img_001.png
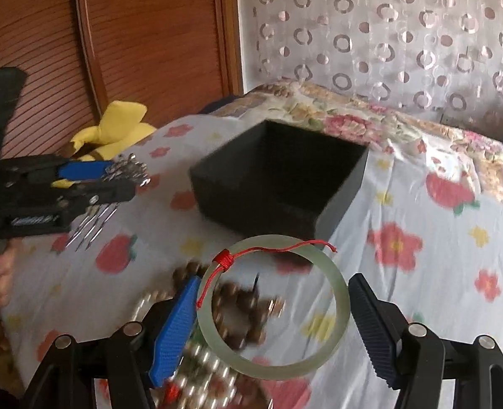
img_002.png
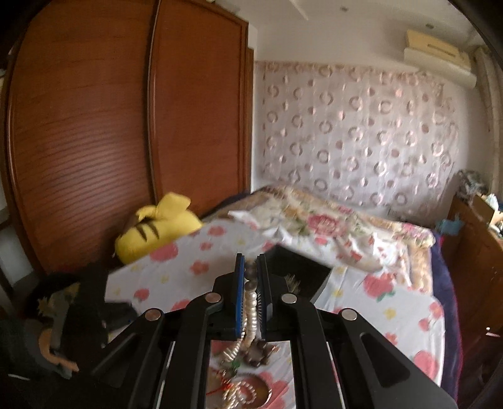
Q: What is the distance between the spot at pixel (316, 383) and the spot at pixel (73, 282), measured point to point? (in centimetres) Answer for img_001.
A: 24
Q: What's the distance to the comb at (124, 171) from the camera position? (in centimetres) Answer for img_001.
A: 21
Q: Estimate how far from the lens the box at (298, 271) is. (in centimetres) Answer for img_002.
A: 36
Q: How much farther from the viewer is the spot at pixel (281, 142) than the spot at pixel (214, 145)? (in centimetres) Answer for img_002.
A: 100
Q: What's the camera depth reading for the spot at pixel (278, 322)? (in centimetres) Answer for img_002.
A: 7
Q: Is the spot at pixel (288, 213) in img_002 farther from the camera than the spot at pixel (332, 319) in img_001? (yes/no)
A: Yes.
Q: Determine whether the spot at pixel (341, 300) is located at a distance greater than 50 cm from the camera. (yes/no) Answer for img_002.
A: No.
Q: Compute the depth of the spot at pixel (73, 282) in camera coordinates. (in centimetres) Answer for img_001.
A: 21
